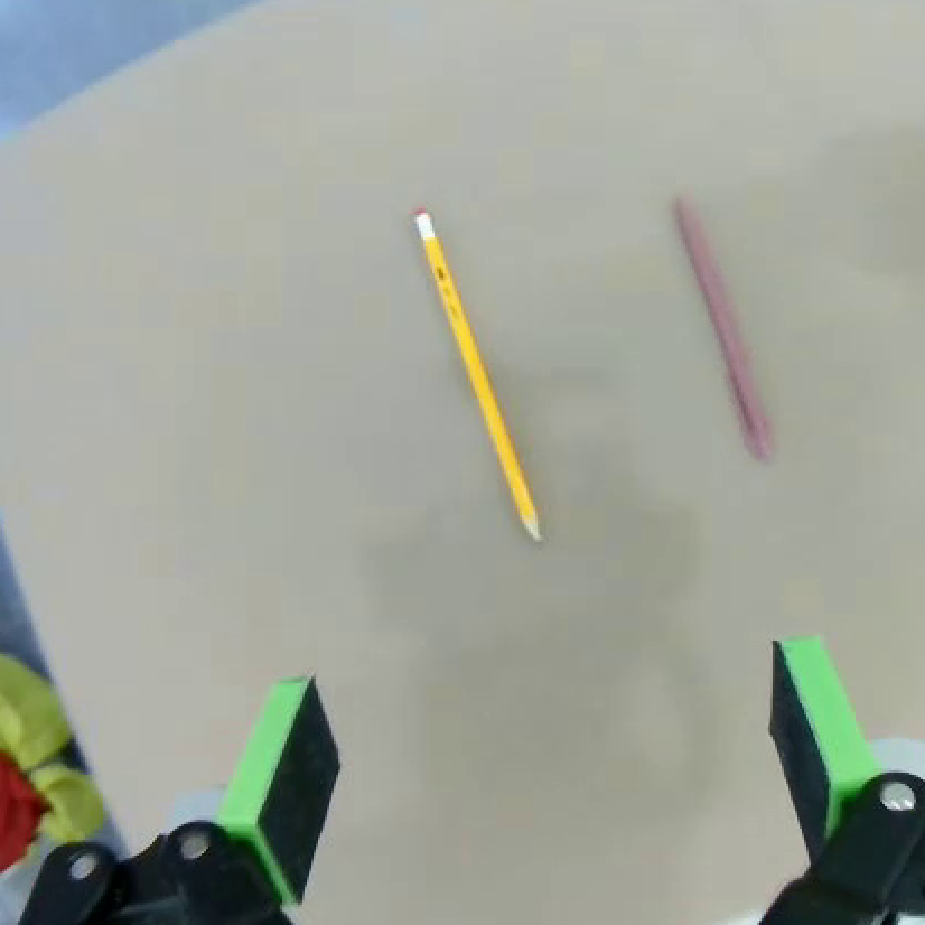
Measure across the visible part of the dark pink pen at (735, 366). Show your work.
True span ≈ 14.4 cm
Opposite edges: (685, 201), (765, 460)
Apparent span = sqrt((765 - 685)^2 + (460 - 201)^2) = 271 px
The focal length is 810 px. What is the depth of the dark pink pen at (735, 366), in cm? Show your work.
Depth = focal length * true span / apparent span = 810 * 14.4 / 271 = 43.0 cm
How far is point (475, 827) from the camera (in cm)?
41.4
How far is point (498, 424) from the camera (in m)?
0.413
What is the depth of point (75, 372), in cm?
42.6
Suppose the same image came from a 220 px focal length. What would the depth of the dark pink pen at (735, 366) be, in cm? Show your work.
Depth = focal length * true span / apparent span = 220 * 14.4 / 271 = 11.7 cm
